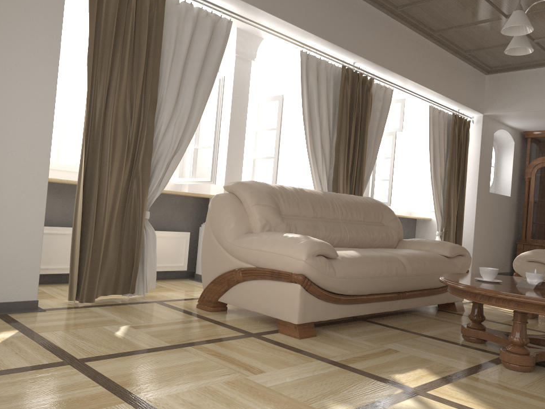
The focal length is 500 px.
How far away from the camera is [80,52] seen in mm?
4056

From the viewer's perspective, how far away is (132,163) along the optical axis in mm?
3549

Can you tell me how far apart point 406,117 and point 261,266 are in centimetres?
524

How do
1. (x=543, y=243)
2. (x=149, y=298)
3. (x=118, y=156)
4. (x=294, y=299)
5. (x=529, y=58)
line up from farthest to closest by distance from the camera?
(x=543, y=243)
(x=529, y=58)
(x=149, y=298)
(x=118, y=156)
(x=294, y=299)

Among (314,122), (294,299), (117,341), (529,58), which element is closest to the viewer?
(117,341)

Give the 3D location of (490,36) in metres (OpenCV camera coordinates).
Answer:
(2.49, -1.92, 5.75)

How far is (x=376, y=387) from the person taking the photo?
2082 mm

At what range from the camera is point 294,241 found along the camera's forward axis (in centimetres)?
288

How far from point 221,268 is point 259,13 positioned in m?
2.17

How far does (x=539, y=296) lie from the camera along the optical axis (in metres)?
2.39

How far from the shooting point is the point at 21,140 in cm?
284

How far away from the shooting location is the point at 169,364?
215cm

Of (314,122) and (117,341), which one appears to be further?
(314,122)

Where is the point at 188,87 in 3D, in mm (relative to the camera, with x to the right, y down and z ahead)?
(-633, -881, 3805)

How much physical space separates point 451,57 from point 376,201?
292 centimetres

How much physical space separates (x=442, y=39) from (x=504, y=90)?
154 cm

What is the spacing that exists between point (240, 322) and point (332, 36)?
2.90 metres

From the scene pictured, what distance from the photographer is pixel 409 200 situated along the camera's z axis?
7.67m

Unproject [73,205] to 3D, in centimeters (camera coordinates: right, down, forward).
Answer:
(-157, 1, 397)

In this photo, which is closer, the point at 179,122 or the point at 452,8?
the point at 179,122

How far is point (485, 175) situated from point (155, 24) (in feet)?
17.7

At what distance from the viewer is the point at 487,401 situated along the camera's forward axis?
6.63 feet
